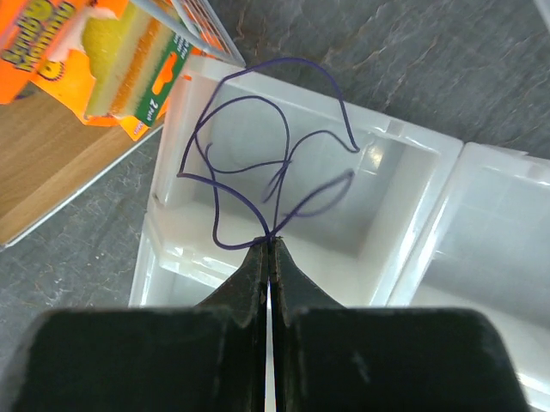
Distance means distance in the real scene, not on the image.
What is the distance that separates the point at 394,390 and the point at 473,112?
254mm

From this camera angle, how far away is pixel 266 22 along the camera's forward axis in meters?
0.24

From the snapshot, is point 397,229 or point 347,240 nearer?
point 397,229

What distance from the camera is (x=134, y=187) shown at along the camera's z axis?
0.29 m

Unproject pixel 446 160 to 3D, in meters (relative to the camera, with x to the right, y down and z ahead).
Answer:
(0.089, -0.023, 0.171)

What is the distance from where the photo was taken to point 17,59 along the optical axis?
0.477ft

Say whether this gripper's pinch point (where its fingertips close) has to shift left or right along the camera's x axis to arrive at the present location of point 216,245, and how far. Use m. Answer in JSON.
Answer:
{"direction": "left", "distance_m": 0.035}

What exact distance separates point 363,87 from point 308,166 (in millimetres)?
69

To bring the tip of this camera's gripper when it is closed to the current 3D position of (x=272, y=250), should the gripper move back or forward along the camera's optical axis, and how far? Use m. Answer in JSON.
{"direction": "back", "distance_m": 0.018}

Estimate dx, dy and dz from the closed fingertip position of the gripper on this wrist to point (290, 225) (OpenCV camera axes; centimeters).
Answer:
(1.6, -0.3, 12.5)

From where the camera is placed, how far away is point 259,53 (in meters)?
0.25

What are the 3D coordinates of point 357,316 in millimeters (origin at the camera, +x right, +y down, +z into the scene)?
(8, 11, 34)

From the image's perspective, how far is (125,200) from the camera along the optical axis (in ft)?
0.98

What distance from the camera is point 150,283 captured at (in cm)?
26.5

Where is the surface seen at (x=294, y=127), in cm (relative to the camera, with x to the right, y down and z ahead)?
(1.6, -6.0, 25.4)

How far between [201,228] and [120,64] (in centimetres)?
11.4

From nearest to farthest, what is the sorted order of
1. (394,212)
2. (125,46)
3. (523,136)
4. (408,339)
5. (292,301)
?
(408,339) → (292,301) → (125,46) → (394,212) → (523,136)

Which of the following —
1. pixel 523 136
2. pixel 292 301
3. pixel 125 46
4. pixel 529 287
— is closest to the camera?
pixel 292 301

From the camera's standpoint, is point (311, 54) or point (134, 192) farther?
point (134, 192)

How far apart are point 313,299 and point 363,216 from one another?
0.625 feet

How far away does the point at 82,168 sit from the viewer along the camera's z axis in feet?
0.94

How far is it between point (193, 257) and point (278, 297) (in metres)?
0.14

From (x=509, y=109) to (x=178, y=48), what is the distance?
0.22m

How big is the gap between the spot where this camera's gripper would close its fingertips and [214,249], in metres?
0.08

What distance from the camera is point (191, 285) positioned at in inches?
12.01

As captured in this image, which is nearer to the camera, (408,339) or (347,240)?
(408,339)

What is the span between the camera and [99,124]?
0.786 ft
